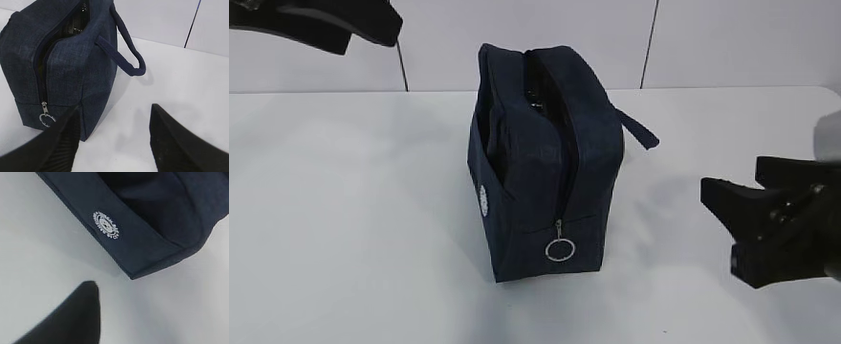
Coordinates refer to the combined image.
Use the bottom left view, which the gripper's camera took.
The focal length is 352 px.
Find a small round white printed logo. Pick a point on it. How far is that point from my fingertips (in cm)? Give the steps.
Where the fingertips would meet: pixel (169, 305), depth ≈ 12.0 cm
Small round white printed logo: pixel (105, 226), depth ≈ 35.2 cm
Forward = object depth − fingertip depth = 35.2 − 12.0 = 23.2 cm
Right of the fingertips ≈ -5.9 cm
Down from the fingertips ≈ -1.7 cm
Total distance = √(forward² + right² + down²) = √(23.2² + (-5.9)² + (-1.7)²) = 24.0 cm
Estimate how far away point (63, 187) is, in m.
0.378
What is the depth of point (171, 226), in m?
0.286
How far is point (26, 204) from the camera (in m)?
0.394
